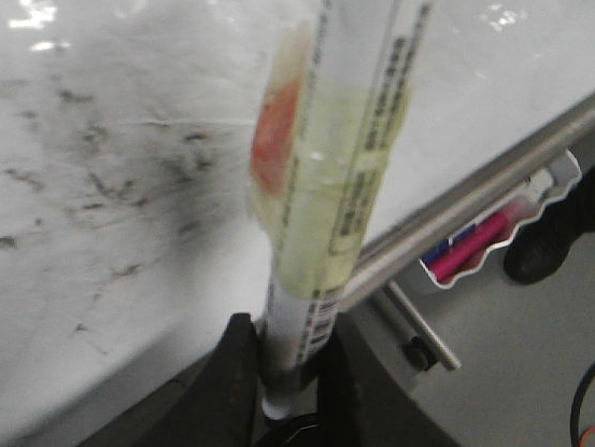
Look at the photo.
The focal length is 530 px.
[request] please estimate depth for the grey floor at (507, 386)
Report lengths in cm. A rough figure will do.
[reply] 121 cm
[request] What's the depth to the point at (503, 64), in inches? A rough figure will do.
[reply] 8 in
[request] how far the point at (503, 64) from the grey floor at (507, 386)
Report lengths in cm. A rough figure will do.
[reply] 116 cm
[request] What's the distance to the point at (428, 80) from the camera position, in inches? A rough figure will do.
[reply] 7 in
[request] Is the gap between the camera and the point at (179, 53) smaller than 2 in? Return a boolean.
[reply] False
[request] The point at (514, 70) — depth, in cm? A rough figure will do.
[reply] 21 cm
